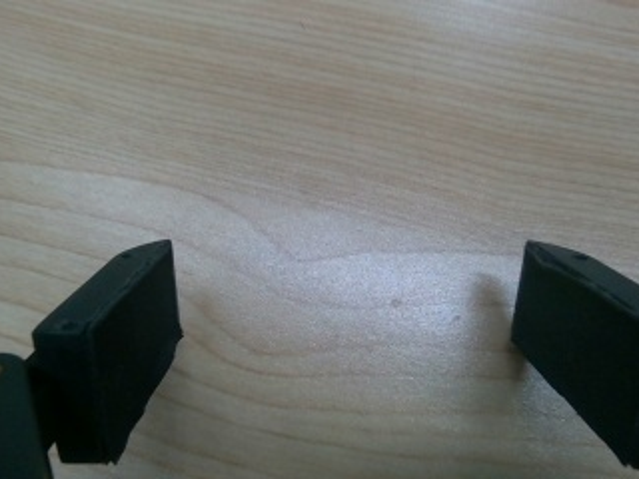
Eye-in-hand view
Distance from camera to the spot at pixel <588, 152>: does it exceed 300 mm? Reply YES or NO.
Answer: NO
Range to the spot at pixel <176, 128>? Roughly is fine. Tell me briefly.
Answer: Estimated at 127 mm.
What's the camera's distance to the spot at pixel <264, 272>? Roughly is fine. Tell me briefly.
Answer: Maybe 113 mm.
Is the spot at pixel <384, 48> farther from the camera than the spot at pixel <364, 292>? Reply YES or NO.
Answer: YES
